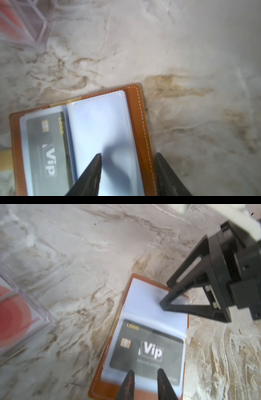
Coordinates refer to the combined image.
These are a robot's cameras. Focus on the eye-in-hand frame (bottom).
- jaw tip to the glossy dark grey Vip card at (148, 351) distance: 4.6 centimeters.
